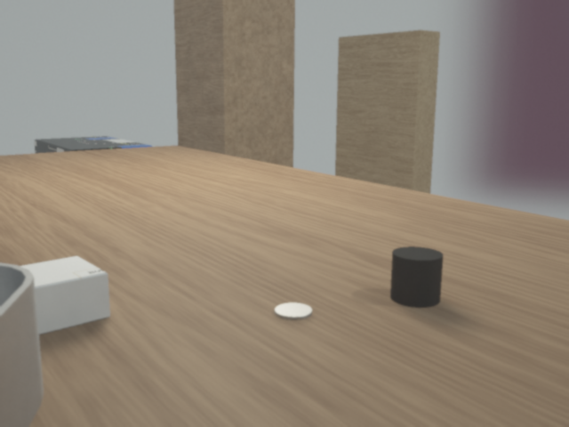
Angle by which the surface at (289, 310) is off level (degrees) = 0°
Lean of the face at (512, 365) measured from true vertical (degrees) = 90°
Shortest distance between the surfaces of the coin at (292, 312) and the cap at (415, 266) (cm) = 4.8 cm
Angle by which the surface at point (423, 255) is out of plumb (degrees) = 90°
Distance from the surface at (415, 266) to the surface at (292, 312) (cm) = 7.0 cm
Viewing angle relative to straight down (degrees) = 78°
